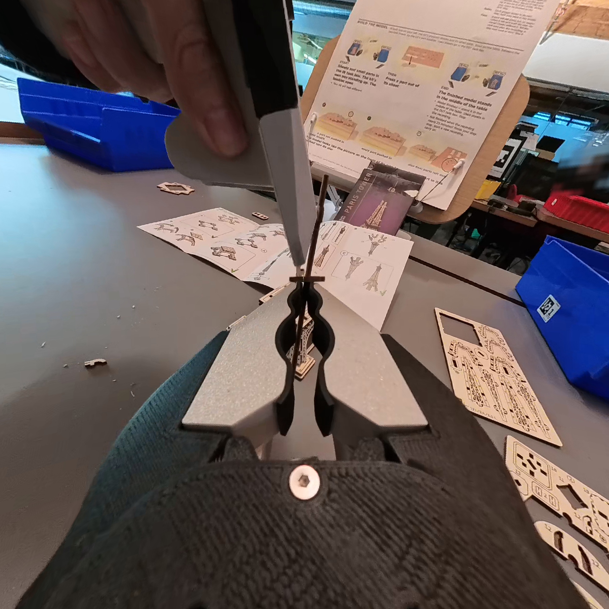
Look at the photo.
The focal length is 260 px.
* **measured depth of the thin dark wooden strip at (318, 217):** 13.1 cm
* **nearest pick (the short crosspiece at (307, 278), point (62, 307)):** The short crosspiece at (307, 278)
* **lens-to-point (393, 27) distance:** 41.4 cm
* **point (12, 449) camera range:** 13.5 cm
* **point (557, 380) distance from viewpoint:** 29.5 cm
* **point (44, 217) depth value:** 31.4 cm
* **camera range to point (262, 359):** 8.2 cm
